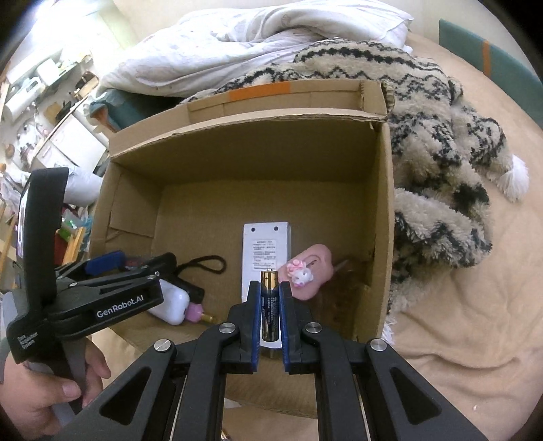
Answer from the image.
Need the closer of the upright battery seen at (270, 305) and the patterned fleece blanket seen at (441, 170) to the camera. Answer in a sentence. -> Between the upright battery seen at (270, 305) and the patterned fleece blanket seen at (441, 170), the lens is nearest to the upright battery.
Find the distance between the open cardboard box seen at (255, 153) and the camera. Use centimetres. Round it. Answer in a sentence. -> The open cardboard box seen at (255, 153) lies at roughly 17 cm from the camera.
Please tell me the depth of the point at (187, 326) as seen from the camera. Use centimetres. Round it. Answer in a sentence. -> The distance from the camera to the point at (187, 326) is 20 cm.
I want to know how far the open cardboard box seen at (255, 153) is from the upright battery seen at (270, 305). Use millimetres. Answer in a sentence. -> Taking depth into account, the open cardboard box seen at (255, 153) and the upright battery seen at (270, 305) are 124 mm apart.
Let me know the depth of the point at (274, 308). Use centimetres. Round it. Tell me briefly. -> The point at (274, 308) is at a depth of 11 cm.
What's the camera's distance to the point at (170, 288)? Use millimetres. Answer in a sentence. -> The distance between the lens and the point at (170, 288) is 206 mm.
